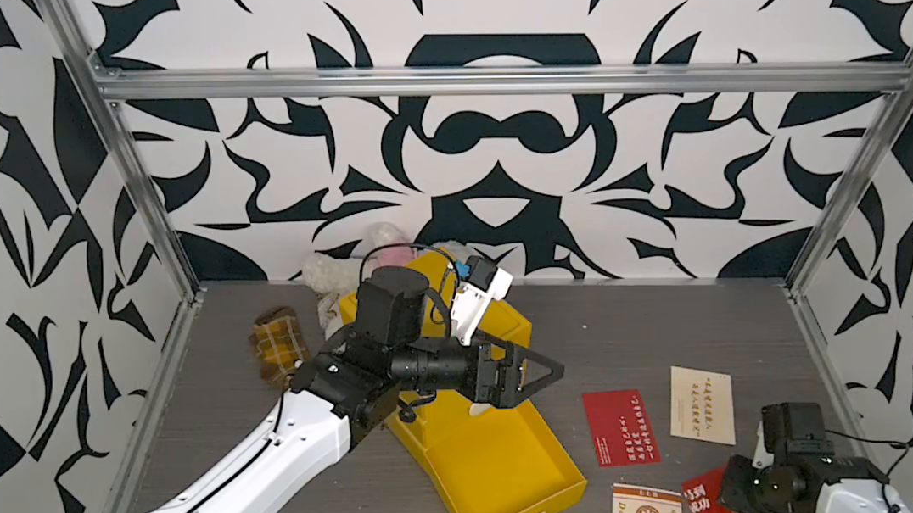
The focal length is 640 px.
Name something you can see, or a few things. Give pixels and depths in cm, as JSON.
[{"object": "beige postcard", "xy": [702, 411], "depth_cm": 105.1}]
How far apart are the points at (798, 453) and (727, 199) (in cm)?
59.1
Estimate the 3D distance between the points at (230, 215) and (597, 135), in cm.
65.0
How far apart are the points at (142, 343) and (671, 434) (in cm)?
91.0
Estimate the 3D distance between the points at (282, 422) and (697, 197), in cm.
88.8
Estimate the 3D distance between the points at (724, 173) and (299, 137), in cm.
71.0
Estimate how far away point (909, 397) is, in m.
0.971
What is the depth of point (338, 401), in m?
0.558
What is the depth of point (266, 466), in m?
0.499
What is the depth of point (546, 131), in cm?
103.3
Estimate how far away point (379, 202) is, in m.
1.134
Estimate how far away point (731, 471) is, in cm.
81.2
